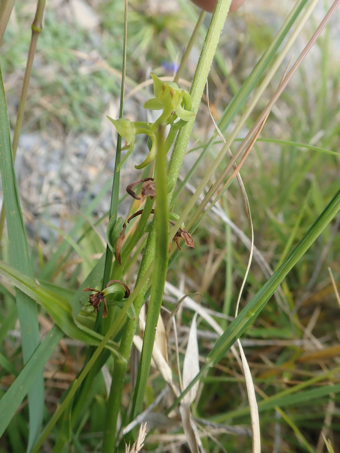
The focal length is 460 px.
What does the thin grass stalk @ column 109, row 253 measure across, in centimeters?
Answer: 0.3
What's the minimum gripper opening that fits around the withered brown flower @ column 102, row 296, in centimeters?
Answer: 1.0
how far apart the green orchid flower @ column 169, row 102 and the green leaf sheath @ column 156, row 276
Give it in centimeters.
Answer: 4.9
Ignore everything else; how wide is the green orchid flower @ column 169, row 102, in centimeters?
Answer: 1.5
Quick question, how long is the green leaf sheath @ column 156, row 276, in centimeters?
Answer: 7.6
